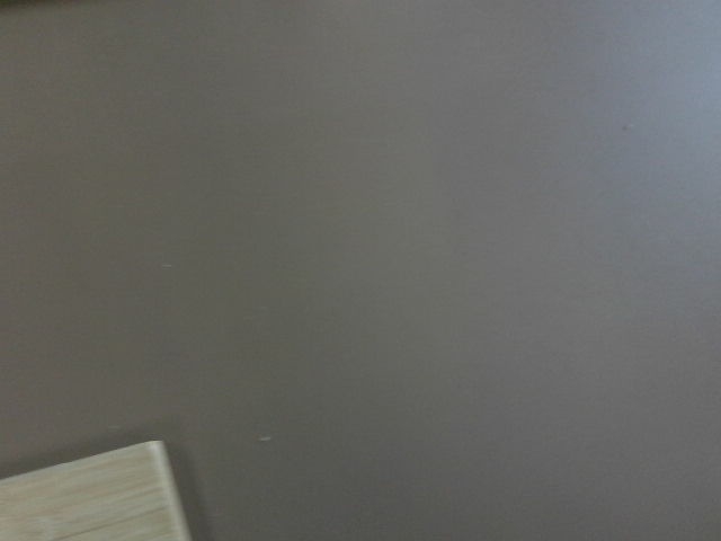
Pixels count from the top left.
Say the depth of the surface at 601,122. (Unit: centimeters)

Roughly 36.4 centimeters from the viewpoint.

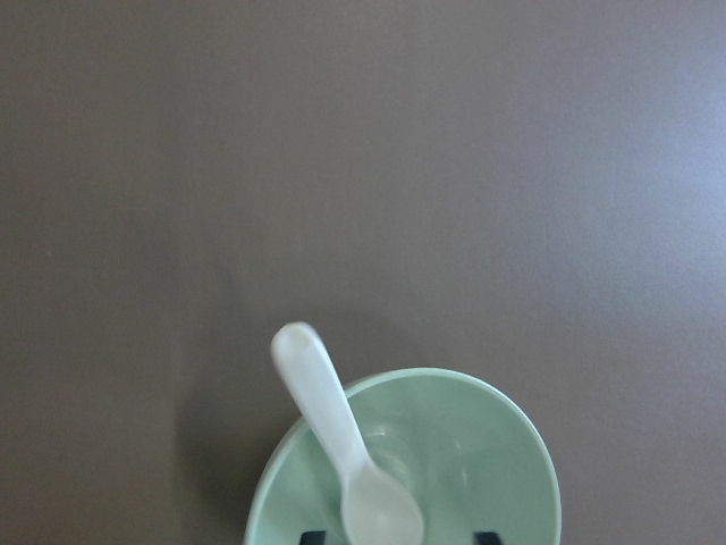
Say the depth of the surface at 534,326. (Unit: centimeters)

Roughly 29.2 centimeters from the viewpoint.

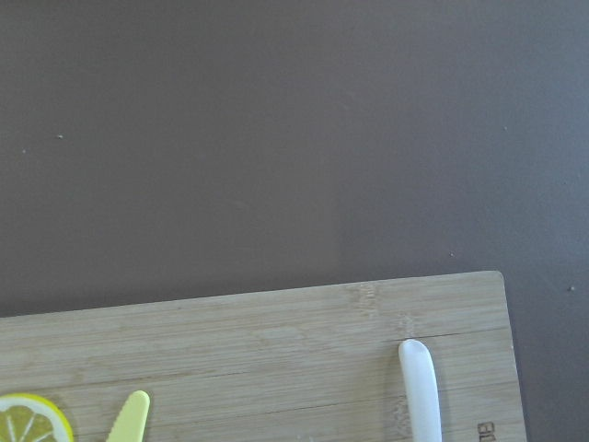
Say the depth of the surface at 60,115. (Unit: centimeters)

Roughly 25.8 centimeters from the viewpoint.

